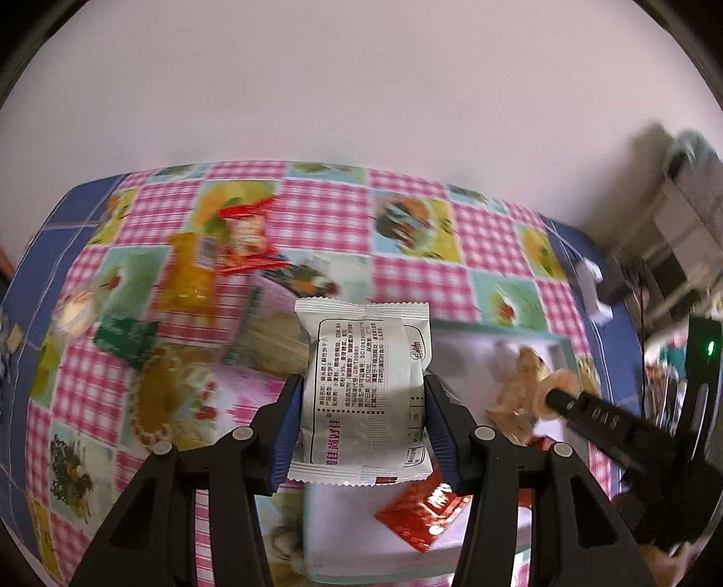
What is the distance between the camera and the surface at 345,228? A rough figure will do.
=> around 13 in
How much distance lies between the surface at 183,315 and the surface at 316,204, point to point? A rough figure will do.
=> around 8 in
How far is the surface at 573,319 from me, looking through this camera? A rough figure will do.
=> around 13 in
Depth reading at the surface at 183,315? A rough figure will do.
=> around 10 in
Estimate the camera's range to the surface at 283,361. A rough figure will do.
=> around 8 in
